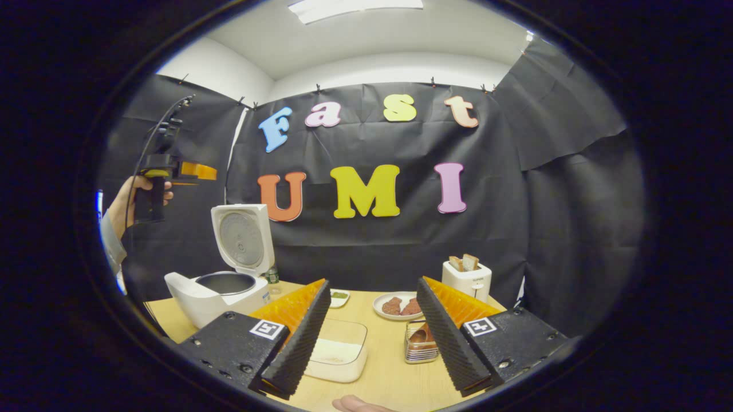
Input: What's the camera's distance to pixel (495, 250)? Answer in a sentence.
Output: From where the picture was taken, pixel (495, 250) is about 32.4 inches away.
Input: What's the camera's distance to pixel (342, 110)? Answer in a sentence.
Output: From where the picture was taken, pixel (342, 110) is about 39.8 inches away.
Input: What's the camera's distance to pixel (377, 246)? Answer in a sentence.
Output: From where the picture was taken, pixel (377, 246) is about 37.6 inches away.
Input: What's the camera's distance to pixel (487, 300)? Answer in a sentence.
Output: From where the picture was taken, pixel (487, 300) is about 17.3 inches away.
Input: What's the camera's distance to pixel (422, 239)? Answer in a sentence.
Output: From where the picture was taken, pixel (422, 239) is about 36.5 inches away.
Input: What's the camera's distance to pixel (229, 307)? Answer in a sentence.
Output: From where the picture was taken, pixel (229, 307) is about 10.5 inches away.
